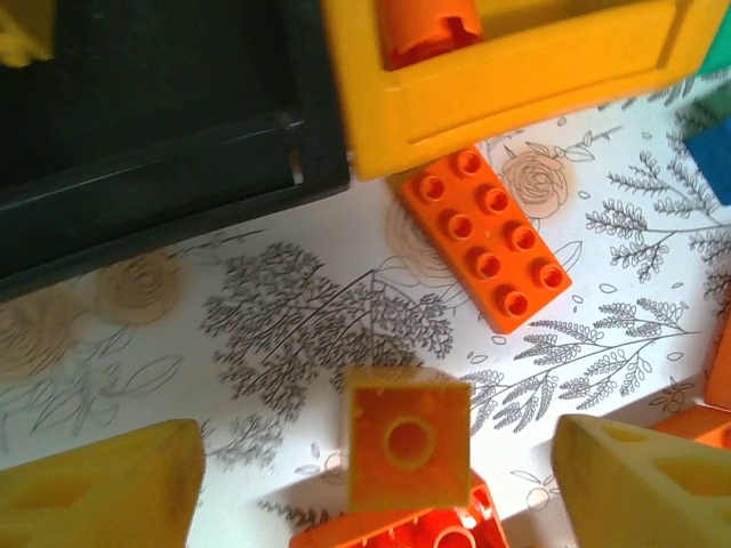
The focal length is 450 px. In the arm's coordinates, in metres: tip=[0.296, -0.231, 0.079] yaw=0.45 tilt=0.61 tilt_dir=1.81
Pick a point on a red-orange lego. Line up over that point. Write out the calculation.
Red-orange lego: at (400, 528)
Where the gripper would land: (366, 420)
Offset right in the picture ≈ 0.013 m
Offset up in the picture ≈ -0.036 m
Picture right, in the arm's axes = (cos(yaw), sin(yaw)) = (cos(0.45), sin(0.45)) = (0.900, 0.435)
Picture up, in the arm's axes = (-sin(yaw), cos(yaw)) = (-0.435, 0.900)
Move = offset right × picture right + offset up × picture up = 0.013 × (0.900, 0.435) + (-0.036) × (-0.435, 0.900) = (0.027, -0.027) m
New position = tip + move = (0.296, -0.231) + (0.027, -0.027) = (0.323, -0.258) m
Length of the move = √(0.027² + (-0.027)²) = 0.038 m
Lined up to begin with (within 0.02 m)? 0.038 ≥ 0.02, so no
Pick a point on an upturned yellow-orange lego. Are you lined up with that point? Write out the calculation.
Upturned yellow-orange lego: at (406, 440)
Where the gripper would land: (366, 420)
Offset right in the picture ≈ 0.011 m
Offset up in the picture ≈ -0.005 m
Picture right, in the arm's axes = (cos(yaw), sin(yaw)) = (cos(0.45), sin(0.45)) = (0.900, 0.435)
Picture up, in the arm's axes = (-sin(yaw), cos(yaw)) = (-0.435, 0.900)
Move = offset right × picture right + offset up × picture up = 0.011 × (0.900, 0.435) + (-0.005) × (-0.435, 0.900) = (0.012, 0.000) m
New position = tip + move = (0.296, -0.231) + (0.012, 0.000) = (0.308, -0.231) m
Length of the move = √(0.012² + 0.000²) = 0.012 m
Lined up (within 0.02 m)? 0.012 < 0.02, so yes
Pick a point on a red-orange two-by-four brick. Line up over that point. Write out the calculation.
Red-orange two-by-four brick: at (486, 240)
Where the gripper would land: (366, 420)
Offset right in the picture ≈ 0.046 m
Offset up in the picture ≈ 0.054 m
Picture right, in the arm's axes = (cos(yaw), sin(yaw)) = (cos(0.45), sin(0.45)) = (0.900, 0.435)
Picture up, in the arm's axes = (-sin(yaw), cos(yaw)) = (-0.435, 0.900)
Move = offset right × picture right + offset up × picture up = 0.046 × (0.900, 0.435) + 0.054 × (-0.435, 0.900) = (0.018, 0.069) m
New position = tip + move = (0.296, -0.231) + (0.018, 0.069) = (0.314, -0.162) m
Length of the move = √(0.018² + 0.069²) = 0.071 m
Lined up to begin with (within 0.02 m)? 0.071 ≥ 0.02, so no
